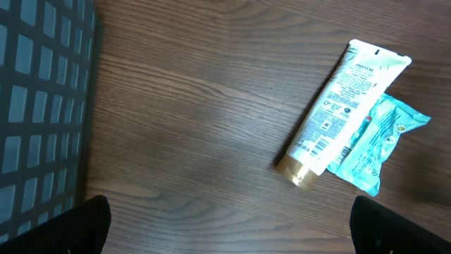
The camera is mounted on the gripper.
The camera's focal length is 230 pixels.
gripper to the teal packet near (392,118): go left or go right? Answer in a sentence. In this image, the teal packet near (392,118) sits on the gripper's right.
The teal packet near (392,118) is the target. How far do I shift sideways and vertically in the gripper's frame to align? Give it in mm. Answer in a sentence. To center the teal packet near (392,118) on the tool axis, the gripper moves 206 mm right and 42 mm down.
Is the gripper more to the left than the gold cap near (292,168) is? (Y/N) Y
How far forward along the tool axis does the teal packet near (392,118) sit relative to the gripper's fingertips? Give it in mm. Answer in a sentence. The gripper's remaining advance to be level with the teal packet near (392,118) is 188 mm.
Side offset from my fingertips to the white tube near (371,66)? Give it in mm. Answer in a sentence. Laterally, the white tube near (371,66) lies away from the gripper tips by 185 mm right.
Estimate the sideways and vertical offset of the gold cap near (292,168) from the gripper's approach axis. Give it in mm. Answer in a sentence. The alignment correction needed for the gold cap near (292,168) in the gripper's own frame is 80 mm right and 94 mm down.
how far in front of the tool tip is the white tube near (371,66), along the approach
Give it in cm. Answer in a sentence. The forward distance from the fingertips along the gripper's pointing direction to the white tube near (371,66) is 22.3 cm.
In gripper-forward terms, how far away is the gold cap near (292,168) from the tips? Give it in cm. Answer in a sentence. The approach depth from the fingertips to the gold cap near (292,168) is about 15.6 cm.
